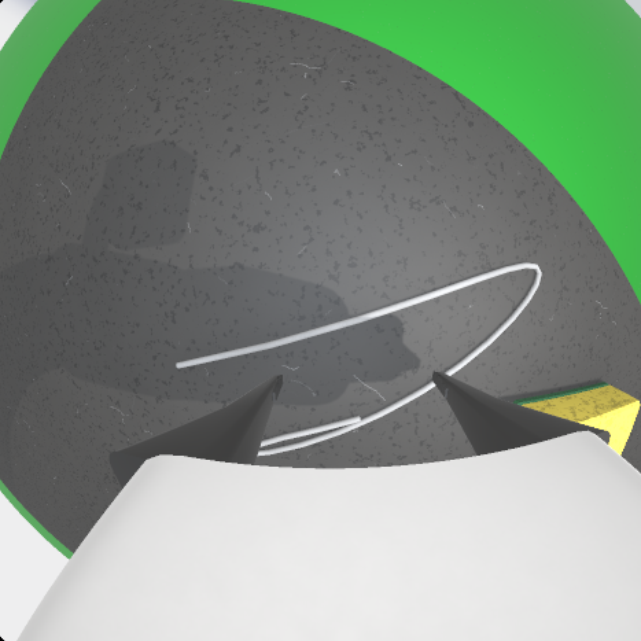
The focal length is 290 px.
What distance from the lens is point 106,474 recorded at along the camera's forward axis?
0.548ft

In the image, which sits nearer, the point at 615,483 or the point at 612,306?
the point at 615,483

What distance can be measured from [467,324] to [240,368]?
118 millimetres

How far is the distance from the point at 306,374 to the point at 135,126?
17.5 centimetres

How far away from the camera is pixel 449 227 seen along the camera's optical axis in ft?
0.41

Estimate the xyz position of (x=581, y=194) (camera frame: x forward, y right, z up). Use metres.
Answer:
(0.794, 1.135, 0.559)

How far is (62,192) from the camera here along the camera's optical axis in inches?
4.90

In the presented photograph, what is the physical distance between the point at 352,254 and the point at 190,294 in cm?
8.3

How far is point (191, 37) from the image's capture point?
103mm

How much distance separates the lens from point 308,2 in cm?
67.7

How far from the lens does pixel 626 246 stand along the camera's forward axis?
81.4 cm

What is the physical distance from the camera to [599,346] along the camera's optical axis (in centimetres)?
13.2

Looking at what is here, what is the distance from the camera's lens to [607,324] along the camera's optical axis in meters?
0.13

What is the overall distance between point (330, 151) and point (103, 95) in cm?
16.9

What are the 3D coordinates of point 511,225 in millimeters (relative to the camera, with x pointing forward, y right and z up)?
(121, 99, 50)

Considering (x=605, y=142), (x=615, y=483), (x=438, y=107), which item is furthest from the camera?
(x=605, y=142)

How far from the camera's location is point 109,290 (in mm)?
136

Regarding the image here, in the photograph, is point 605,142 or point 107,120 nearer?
point 107,120

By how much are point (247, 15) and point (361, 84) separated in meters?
0.09

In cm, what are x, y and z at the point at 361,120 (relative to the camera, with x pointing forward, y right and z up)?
(11.5, 1.9, 9.7)

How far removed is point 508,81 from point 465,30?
313 mm

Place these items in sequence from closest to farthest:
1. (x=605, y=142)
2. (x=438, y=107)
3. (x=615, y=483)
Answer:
(x=615, y=483)
(x=438, y=107)
(x=605, y=142)

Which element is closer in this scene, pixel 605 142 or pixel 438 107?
pixel 438 107
